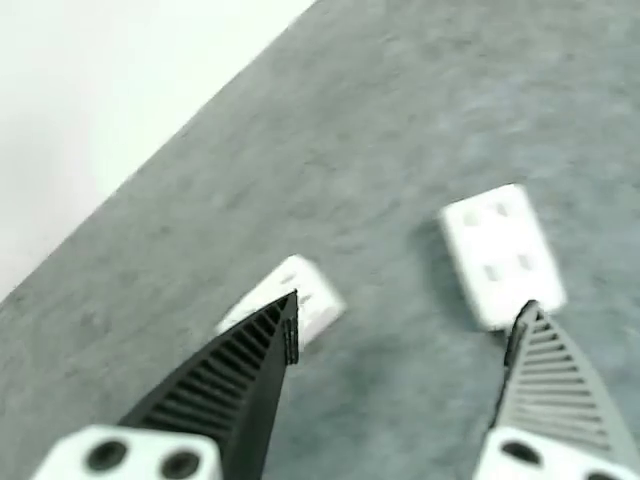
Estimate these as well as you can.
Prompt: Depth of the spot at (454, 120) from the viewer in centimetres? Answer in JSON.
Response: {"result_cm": 20.3}

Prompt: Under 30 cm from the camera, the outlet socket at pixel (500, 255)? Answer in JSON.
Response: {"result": true}

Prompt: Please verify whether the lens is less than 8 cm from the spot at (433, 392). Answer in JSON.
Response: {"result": false}

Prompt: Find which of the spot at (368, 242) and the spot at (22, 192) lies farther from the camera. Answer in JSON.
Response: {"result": "spot at (22, 192)"}

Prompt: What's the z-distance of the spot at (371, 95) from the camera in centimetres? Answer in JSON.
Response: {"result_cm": 22.3}

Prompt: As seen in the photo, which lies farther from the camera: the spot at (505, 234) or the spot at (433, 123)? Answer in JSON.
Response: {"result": "spot at (433, 123)"}

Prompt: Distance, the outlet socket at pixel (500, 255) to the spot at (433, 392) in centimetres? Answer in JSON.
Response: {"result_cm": 5.7}

